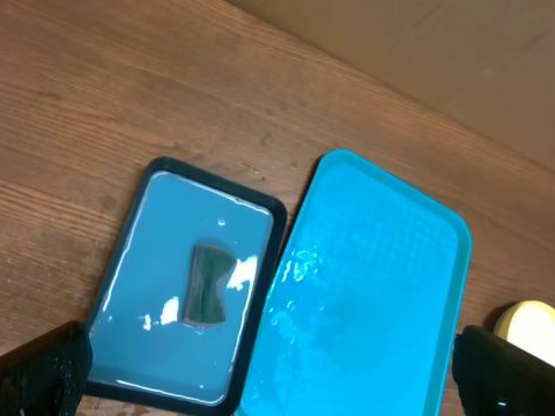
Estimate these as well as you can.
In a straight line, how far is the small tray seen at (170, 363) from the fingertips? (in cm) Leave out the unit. 39.1
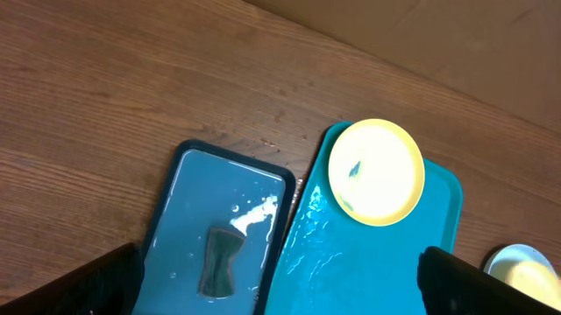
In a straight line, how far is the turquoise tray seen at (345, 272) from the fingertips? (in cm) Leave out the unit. 42.6
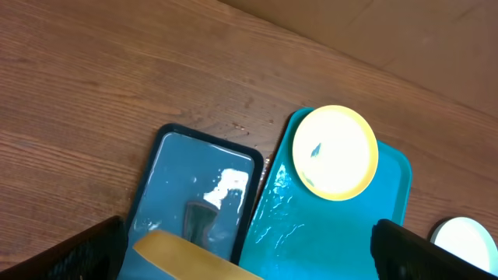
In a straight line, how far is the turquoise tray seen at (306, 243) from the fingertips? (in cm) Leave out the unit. 42.6
